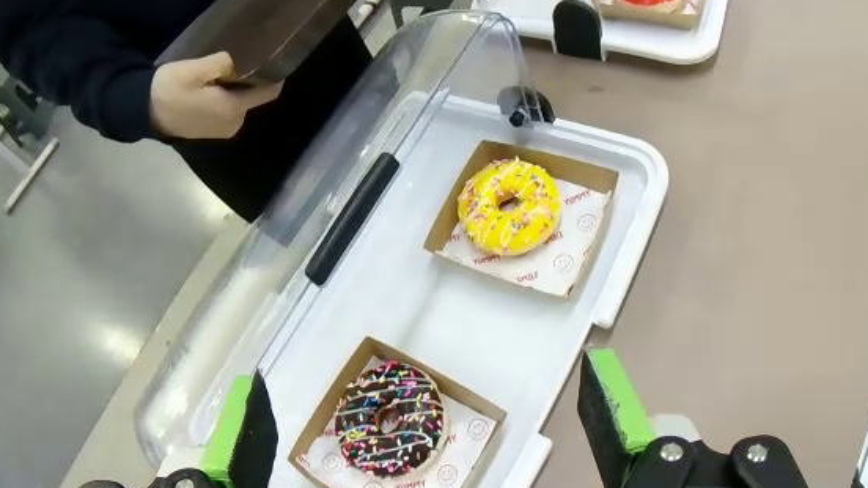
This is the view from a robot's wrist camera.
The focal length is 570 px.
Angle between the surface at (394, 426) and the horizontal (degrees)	7
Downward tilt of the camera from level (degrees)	58
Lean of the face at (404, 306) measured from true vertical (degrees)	88
